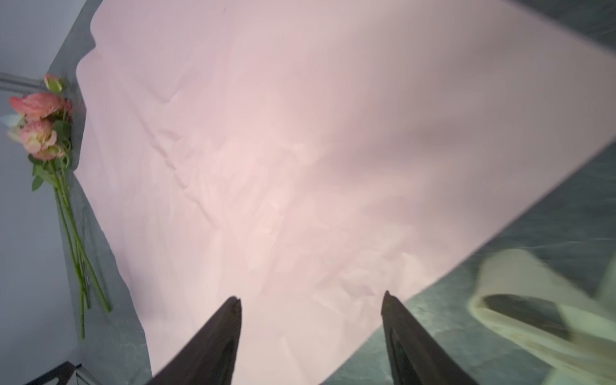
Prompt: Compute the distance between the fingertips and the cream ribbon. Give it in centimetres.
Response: 10.8

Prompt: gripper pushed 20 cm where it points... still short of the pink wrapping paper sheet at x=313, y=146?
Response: No

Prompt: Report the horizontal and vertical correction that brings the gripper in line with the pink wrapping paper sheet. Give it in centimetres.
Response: 0.4 to the right; 3.7 up

